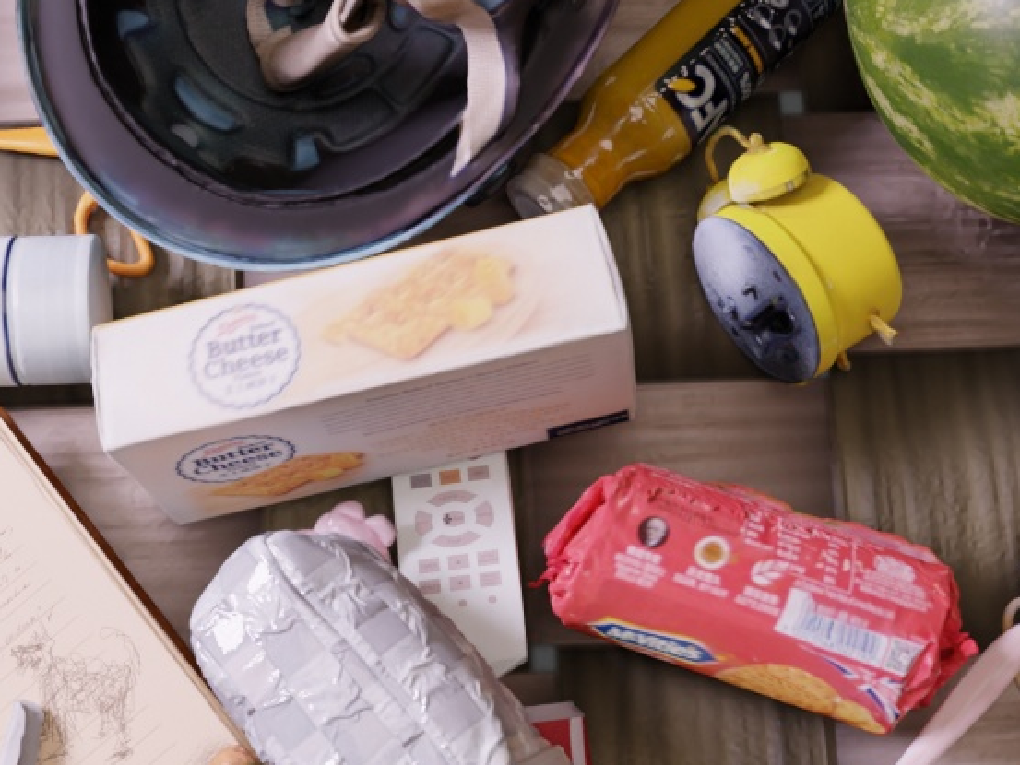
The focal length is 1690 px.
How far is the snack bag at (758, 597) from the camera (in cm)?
70.0
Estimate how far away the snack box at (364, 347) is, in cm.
68.9
